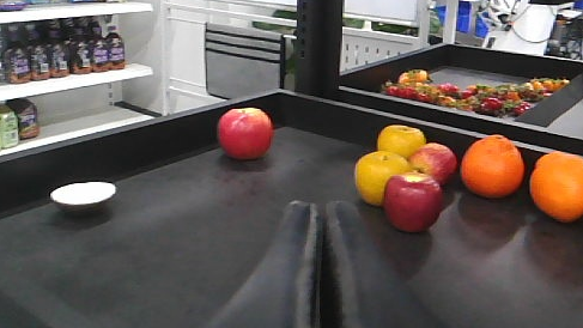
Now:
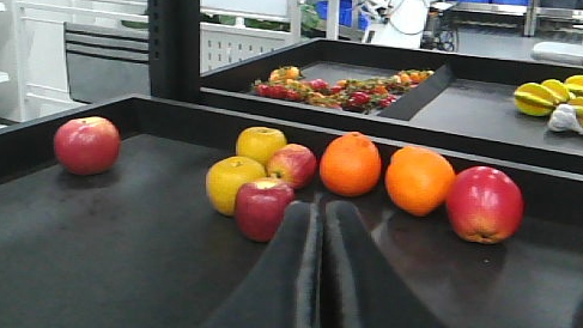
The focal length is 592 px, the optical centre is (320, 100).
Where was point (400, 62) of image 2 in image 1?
[532, 70]
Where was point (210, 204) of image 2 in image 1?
[357, 193]
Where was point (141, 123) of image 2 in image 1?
[286, 117]
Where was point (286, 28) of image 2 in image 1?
[414, 32]
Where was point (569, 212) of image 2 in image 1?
out of view
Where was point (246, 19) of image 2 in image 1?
[373, 23]
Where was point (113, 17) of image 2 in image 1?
[245, 18]
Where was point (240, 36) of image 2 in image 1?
[367, 39]
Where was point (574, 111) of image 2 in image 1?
out of view
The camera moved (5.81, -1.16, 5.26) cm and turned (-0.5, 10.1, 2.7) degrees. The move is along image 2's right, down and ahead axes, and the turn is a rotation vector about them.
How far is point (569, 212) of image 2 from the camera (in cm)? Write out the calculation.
Same point in image 1: out of view, so can't triangulate
Depth by eye ≈ 81.7 cm
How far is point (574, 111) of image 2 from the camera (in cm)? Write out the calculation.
Same point in image 1: out of view, so can't triangulate
Depth by eye ≈ 120.6 cm
